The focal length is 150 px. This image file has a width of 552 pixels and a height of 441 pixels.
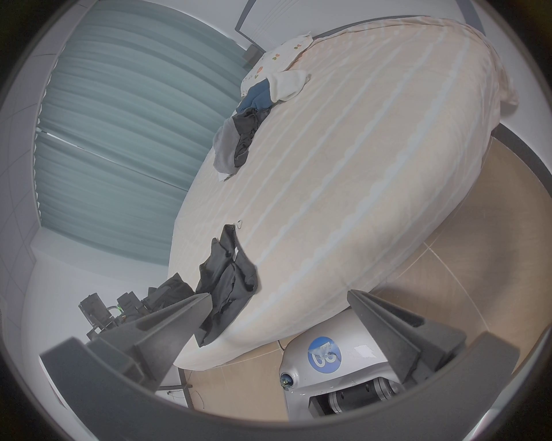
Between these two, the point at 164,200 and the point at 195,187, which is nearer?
the point at 195,187

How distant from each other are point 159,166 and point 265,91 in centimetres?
163.6

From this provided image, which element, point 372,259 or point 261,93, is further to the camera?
point 261,93

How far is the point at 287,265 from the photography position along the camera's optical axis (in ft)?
0.779

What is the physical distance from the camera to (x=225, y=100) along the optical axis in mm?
1250

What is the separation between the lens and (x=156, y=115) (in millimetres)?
1043

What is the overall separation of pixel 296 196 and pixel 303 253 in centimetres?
10.4

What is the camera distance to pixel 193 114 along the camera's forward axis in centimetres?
120.7

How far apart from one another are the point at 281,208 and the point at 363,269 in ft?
0.588

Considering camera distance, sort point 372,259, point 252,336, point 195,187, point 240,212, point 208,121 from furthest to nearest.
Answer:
1. point 208,121
2. point 195,187
3. point 240,212
4. point 252,336
5. point 372,259

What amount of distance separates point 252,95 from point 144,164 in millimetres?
1642

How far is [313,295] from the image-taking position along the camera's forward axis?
0.210m

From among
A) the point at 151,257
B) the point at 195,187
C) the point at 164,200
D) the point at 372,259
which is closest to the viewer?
the point at 372,259

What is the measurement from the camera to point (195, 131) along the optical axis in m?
1.328

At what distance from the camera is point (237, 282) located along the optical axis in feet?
0.958

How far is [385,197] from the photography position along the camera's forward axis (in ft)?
0.519

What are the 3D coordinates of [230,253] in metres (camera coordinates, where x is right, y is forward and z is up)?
(-0.114, 0.364, -0.084)

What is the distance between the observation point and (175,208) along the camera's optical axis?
5.885ft

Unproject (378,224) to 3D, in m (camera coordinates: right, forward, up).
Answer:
(0.127, 0.163, -0.005)

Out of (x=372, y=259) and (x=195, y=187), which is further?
(x=195, y=187)

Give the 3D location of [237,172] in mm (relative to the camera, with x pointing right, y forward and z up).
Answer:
(-139, 517, 176)

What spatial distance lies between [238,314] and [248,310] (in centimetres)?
3.9

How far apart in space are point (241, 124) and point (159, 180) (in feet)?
5.306
